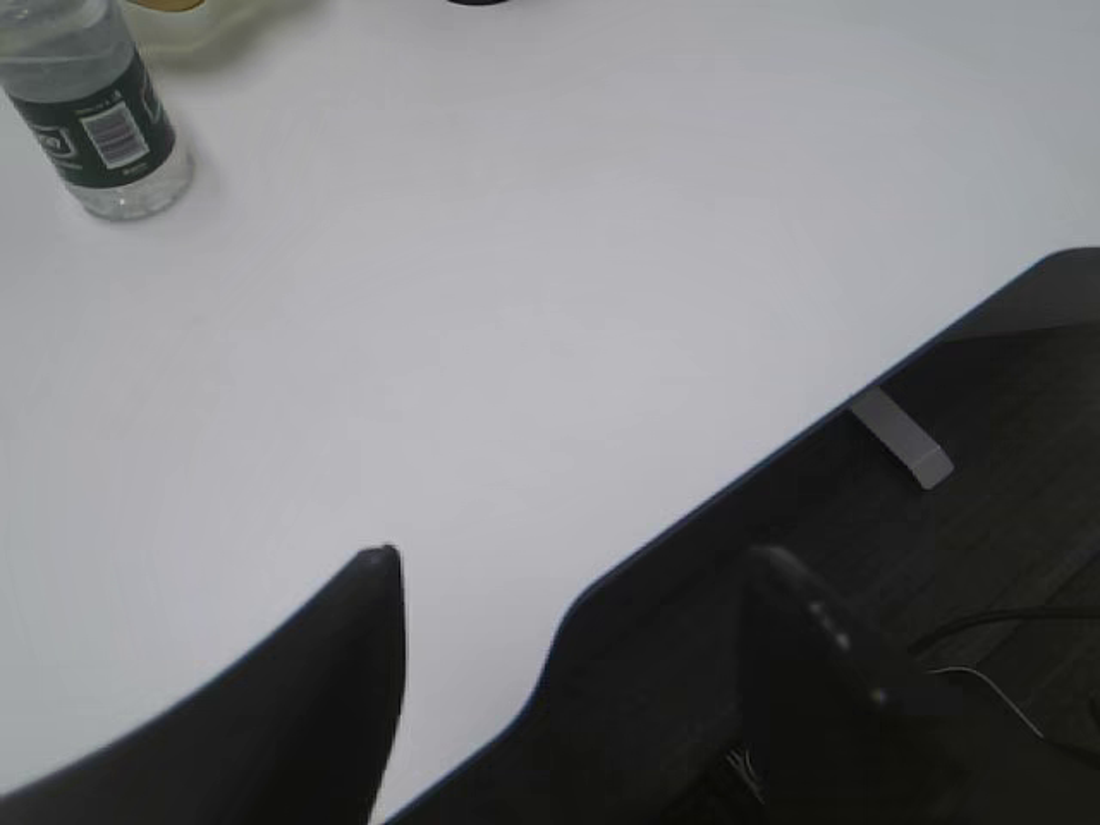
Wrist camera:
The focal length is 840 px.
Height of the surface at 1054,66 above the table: 0.0 centimeters
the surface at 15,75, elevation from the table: 9.2 centimeters
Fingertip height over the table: 20.7 centimeters
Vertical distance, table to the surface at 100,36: 9.9 centimeters
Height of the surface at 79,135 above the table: 6.3 centimeters
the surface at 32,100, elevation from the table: 8.1 centimeters
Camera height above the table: 32.6 centimeters
